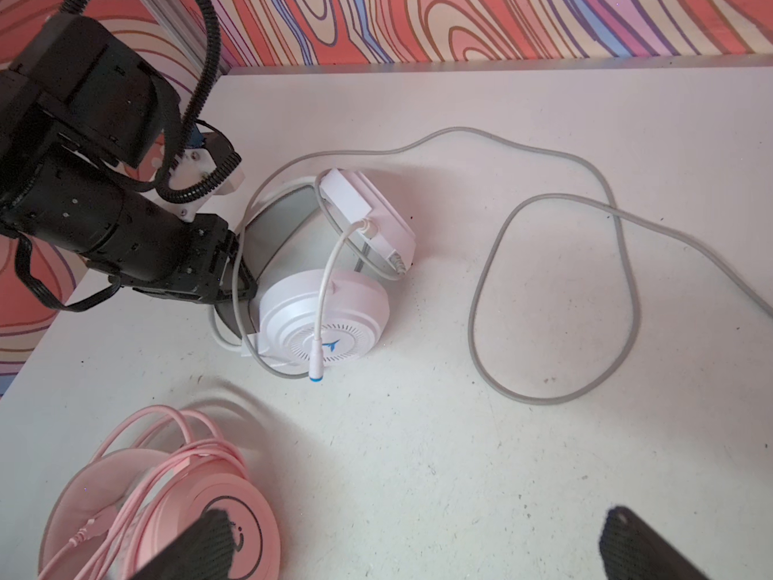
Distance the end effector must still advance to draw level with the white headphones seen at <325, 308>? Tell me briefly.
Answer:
The white headphones seen at <325, 308> are 0.180 m ahead.
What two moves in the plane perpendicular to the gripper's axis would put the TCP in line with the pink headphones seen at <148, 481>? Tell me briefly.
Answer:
It's 0.186 m left and 0.137 m down.
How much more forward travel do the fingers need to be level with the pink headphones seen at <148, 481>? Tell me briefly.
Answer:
Around 0.132 m to go.
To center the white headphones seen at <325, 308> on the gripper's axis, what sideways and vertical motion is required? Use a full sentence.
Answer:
It's 0.061 m left and 0.034 m down in the gripper's frame.
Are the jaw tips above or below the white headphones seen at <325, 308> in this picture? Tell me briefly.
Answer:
In the picture, the jaw tips are below the white headphones seen at <325, 308>.
